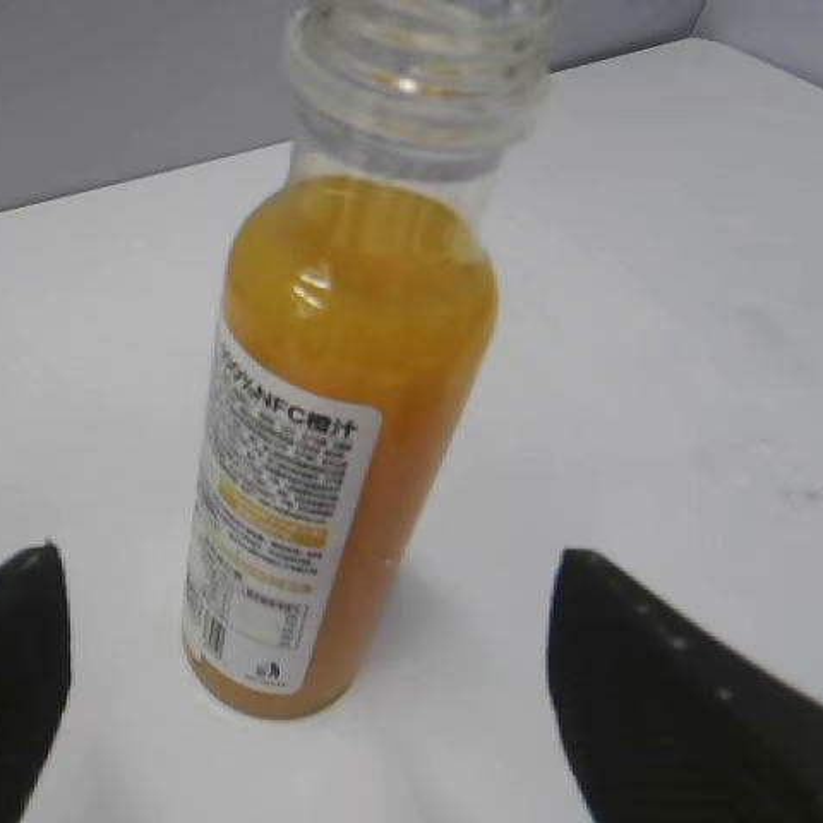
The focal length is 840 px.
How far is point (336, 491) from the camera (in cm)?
16.0
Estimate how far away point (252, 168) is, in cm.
43.6
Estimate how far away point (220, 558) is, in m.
0.191
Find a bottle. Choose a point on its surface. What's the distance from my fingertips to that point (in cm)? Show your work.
Where the fingertips would meet: at (310, 614), depth: about 12.0 cm
Bottle: at (355, 324), depth: about 13.8 cm
Ahead = object depth - fingertip depth = 13.8 - 12.0 = 1.8 cm
Right of the fingertips: about 0.8 cm
Down from the fingertips: about -4.3 cm
Straight-line distance = sqrt(ahead^2 + right^2 + down^2) = sqrt(1.8^2 + 0.8^2 + (-4.3)^2) = 4.7 cm
